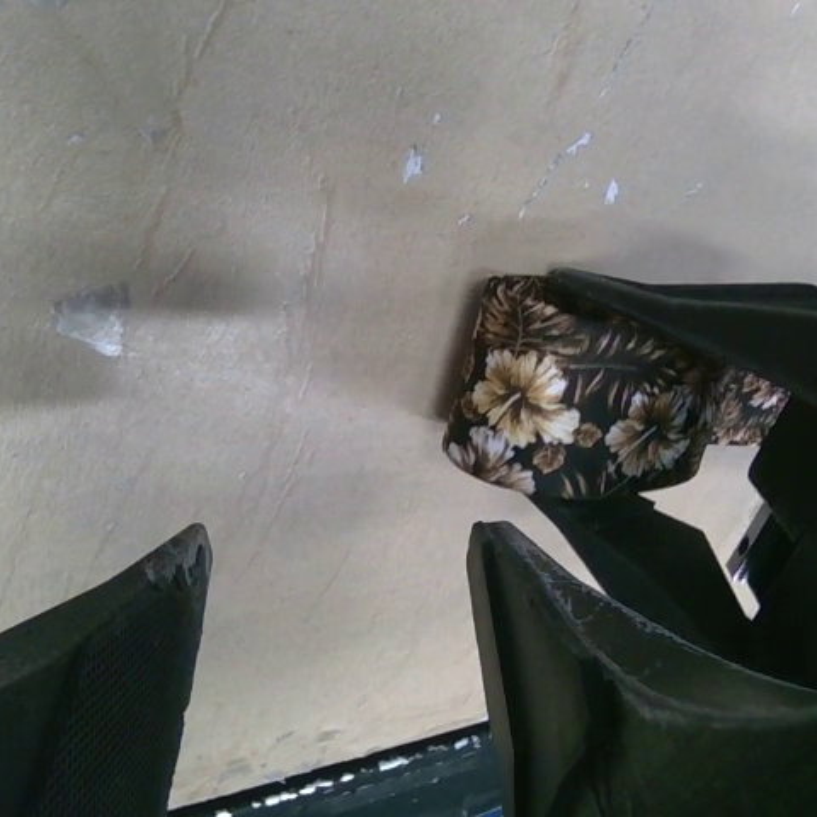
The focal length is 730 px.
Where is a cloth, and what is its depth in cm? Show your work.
Pixel: (594, 409)
Endpoints: (565, 497), (643, 327)
Span in the image = √((643 - 565)² + (497 - 327)²) = 187 px
Actual span ≈ 5.0 cm
Distance = focal length × actual span / span in the image = 730 × 5.0 / 187 = 19.5 cm
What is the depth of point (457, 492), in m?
0.25
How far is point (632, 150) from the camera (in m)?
0.22
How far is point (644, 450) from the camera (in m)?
0.20
